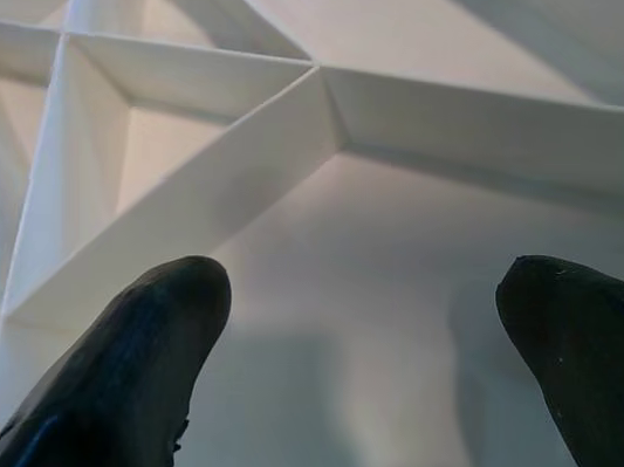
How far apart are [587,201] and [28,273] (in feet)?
0.472

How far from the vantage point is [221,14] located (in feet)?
0.550

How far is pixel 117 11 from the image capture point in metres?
0.179

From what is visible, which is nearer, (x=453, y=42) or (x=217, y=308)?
(x=217, y=308)

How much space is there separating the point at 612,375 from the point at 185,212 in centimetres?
10.7

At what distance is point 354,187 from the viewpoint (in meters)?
0.135

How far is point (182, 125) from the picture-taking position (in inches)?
6.36

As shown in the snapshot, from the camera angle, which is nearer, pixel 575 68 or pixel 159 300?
pixel 159 300

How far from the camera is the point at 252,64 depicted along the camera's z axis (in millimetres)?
128

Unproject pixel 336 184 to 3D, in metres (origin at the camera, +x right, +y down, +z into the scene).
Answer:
(0.007, -0.014, 0.137)

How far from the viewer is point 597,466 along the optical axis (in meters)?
0.070

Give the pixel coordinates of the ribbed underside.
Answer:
(204,189)

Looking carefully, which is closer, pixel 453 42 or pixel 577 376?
pixel 577 376

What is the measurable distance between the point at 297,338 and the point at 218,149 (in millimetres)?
54

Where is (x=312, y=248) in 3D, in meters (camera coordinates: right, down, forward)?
(0.000, 0.004, 0.134)

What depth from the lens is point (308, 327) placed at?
0.125 metres

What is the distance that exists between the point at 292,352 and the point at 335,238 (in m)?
0.033

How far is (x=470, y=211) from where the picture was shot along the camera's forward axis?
120 millimetres
